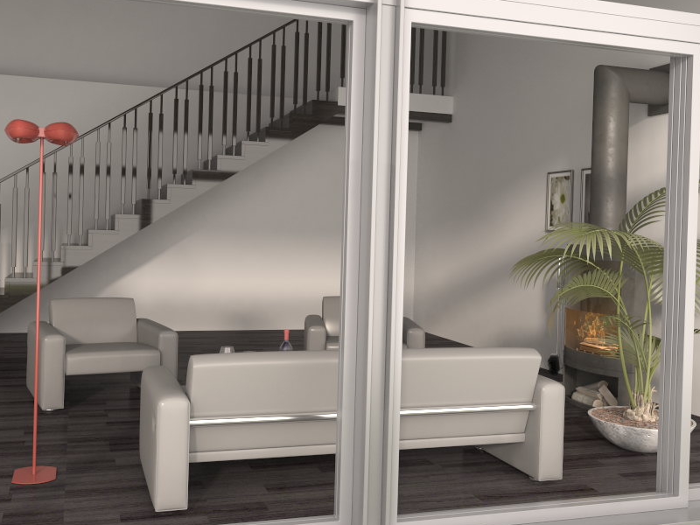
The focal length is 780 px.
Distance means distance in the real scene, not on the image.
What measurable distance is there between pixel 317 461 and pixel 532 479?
3.81 feet

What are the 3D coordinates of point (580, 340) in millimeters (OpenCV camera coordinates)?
(1886, 639, 6454)

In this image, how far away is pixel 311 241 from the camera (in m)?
10.1

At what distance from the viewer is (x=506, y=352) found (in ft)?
13.1

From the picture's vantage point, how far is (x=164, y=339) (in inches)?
219

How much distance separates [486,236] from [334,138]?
2578 millimetres

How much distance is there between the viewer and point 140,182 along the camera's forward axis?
9357 millimetres

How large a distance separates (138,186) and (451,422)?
6.42 m

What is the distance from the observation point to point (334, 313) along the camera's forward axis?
6796mm

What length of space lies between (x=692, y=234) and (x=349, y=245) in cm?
169

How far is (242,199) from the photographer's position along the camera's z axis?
32.1 feet

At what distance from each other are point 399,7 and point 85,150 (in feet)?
22.6

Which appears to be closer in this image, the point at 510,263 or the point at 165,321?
the point at 510,263

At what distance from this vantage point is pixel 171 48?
34.1 ft

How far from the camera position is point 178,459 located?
11.2ft

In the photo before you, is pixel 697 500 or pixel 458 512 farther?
pixel 697 500

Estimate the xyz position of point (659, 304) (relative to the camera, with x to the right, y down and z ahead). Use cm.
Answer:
(221, 30, 566)

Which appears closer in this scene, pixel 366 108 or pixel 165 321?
pixel 366 108

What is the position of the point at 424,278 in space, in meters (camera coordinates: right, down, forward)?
(0.99, 0.21, 10.33)

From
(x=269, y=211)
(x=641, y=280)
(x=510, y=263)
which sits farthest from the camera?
(x=269, y=211)

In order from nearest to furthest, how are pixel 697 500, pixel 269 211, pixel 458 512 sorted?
pixel 458 512
pixel 697 500
pixel 269 211

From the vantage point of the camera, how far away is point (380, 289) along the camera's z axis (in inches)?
126

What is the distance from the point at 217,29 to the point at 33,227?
374 centimetres
